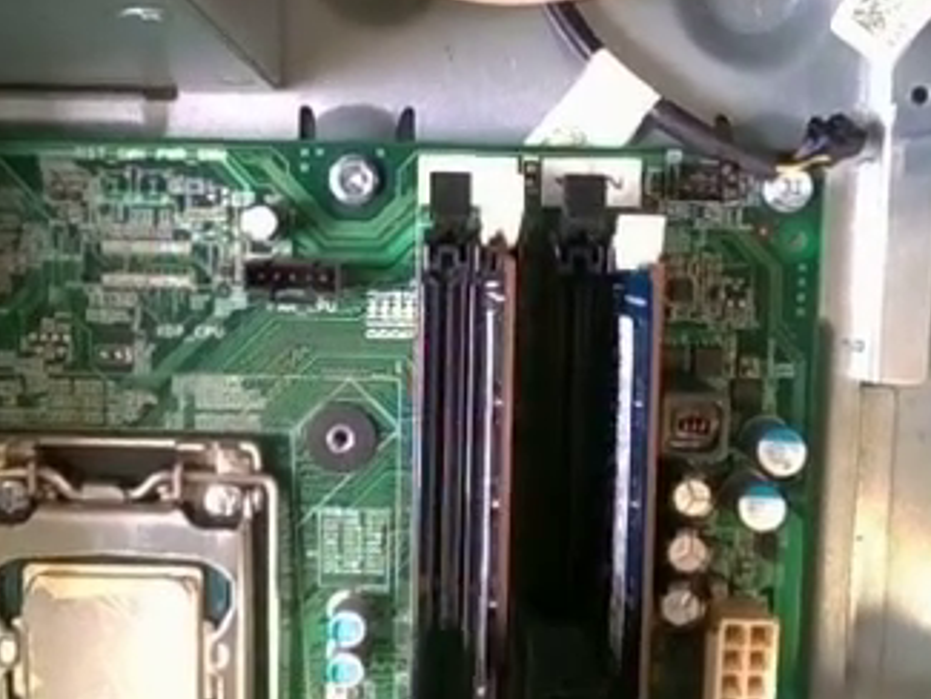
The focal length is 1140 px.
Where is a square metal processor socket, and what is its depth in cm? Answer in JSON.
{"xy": [110, 631], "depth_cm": 19.0}
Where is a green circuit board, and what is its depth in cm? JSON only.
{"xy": [35, 287], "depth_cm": 18.9}
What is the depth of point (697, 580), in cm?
18.5
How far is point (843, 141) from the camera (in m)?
0.18
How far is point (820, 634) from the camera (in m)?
0.21
